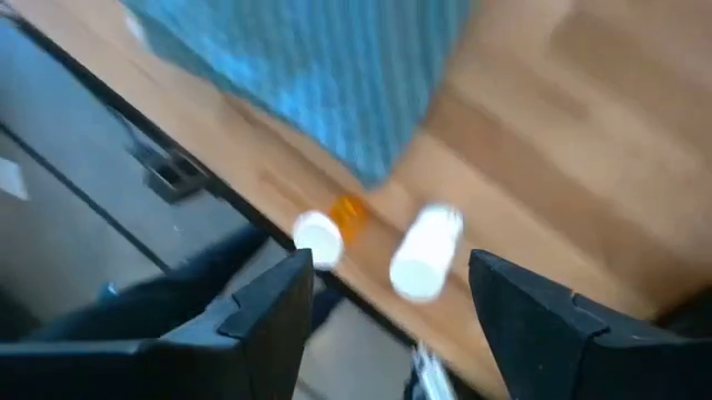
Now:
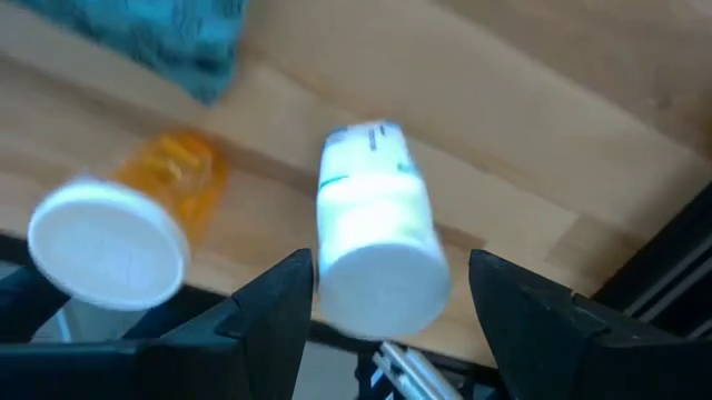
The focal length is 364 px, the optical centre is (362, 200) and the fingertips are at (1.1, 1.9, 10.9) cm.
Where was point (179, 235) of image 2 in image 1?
[342, 244]
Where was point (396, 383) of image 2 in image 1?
[419, 374]
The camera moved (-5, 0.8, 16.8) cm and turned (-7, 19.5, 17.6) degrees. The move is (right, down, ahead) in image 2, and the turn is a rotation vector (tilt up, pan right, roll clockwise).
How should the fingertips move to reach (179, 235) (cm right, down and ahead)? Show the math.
Same point in image 1: (342, 244)
Lens distortion: small
Corrected for the turn = (342, 244) rotated by (7, -19.5, -17.6) degrees = (222, 225)
Shift in x = 222 - 179 = 43 px
Pixels from centre = 222 - 362 = -140 px
Depth = (focal length * move right - pixels from centre * move ahead) / shift = (364 * (-5) - (-140) * 16.8) / 43 = (-1820 - (-2352)) / 43 = 532 / 43 = 12.4 cm
Right of the camera = (x - centre x) * depth / focal length = (179 - 362) * 12.4 / 364 = -6.2 cm
Down from the camera = (y - centre y) * depth / focal length = (235 - 200) * 12.4 / 364 = 1.2 cm
Offset = (right, down, depth) - fingertips = (-6.2, 1.2, 12.4) - (1.1, 1.9, 10.9) = (-7.3, -0.7, 1.5) cm
Would closing now pinch that exact spot? no
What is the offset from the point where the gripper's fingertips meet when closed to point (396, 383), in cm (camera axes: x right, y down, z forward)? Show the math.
Same point in image 1: (419, 374)
Lens distortion: small
Corrected for the turn = (419, 374) rotated by (7, -19.5, -17.6) degrees = (337, 315)
Shift in y = 315 - 383 = -68 px
Pixels from centre = 315 - 200 = 115 px
Depth = (focal length * move down - pixels from centre * move ahead) / shift = (364 * 0.8 - 115 * 16.8) / (-68) = (291.2 - 1932) / (-68) = -1640.8 / (-68) = 24.1 cm
Right of the camera: about 2.3 cm
Down from the camera: about 12.3 cm
Offset = (right, down, depth) - fingertips = (2.3, 12.3, 24.1) - (1.1, 1.9, 10.9) = (1.2, 10.4, 13.2) cm
Would closing now pinch that exact spot? no
